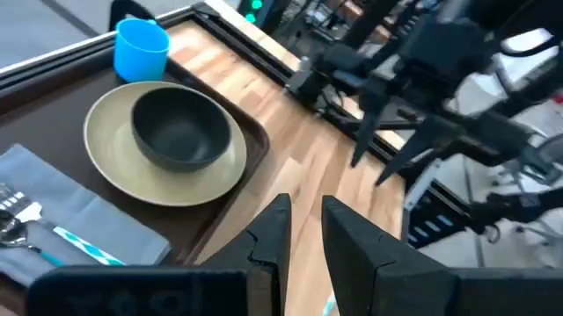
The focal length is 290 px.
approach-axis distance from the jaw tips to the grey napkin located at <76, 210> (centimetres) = 22.2
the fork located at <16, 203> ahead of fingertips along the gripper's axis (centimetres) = 20.2
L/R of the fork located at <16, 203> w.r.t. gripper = left
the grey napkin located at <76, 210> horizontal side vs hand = left
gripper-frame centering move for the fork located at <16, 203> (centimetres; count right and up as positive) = (-33.0, -10.8)
